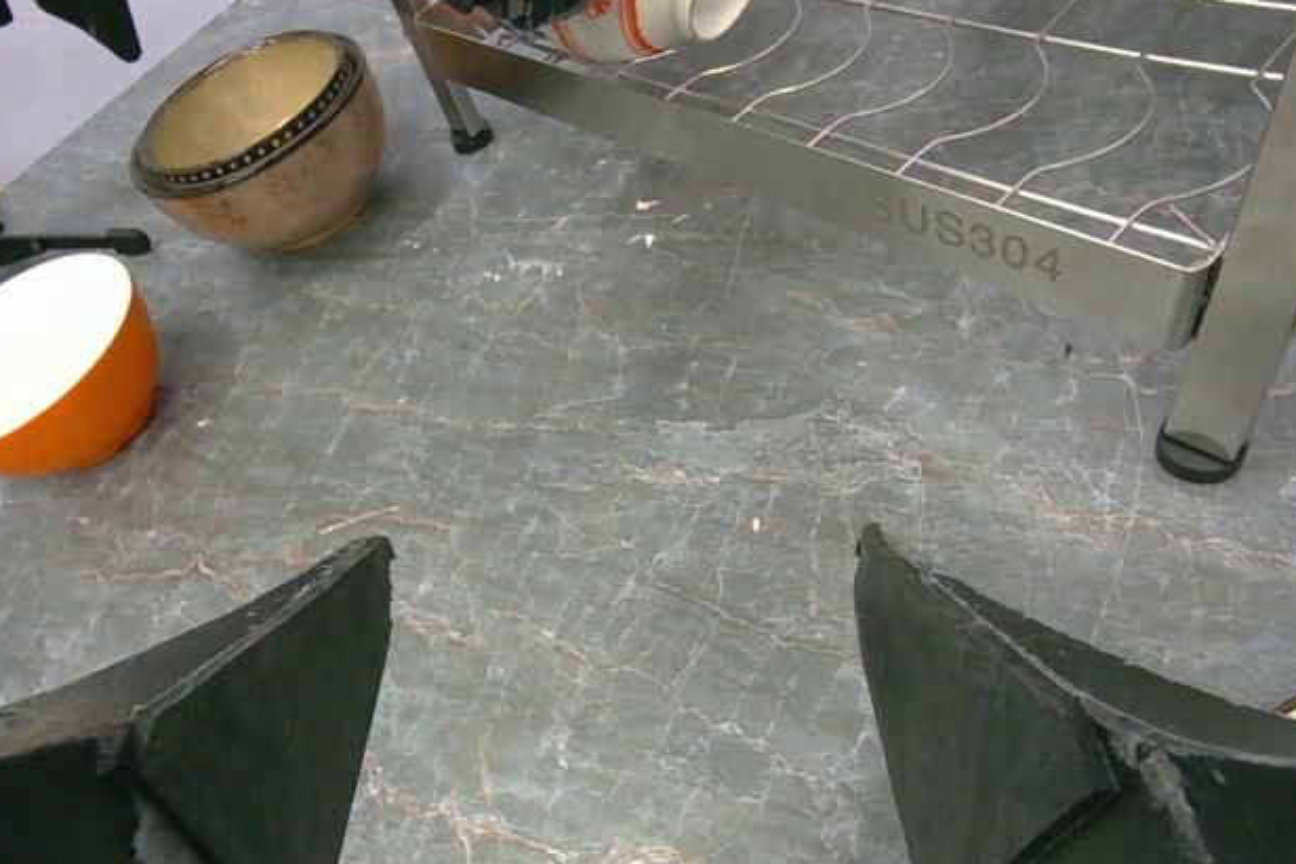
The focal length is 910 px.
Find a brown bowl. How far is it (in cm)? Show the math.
Position in the image: (253, 165)
Opposite edges: (158, 206), (380, 95)
Span in the image = sqrt((380 - 158)^2 + (206 - 95)^2) = 248 px
Real span ≈ 11.7 cm
Depth = focal length * real span / span in the image = 910 * 11.7 / 248 = 42.9 cm
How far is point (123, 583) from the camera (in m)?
0.371
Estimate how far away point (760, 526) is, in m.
0.301
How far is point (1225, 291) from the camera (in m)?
0.222
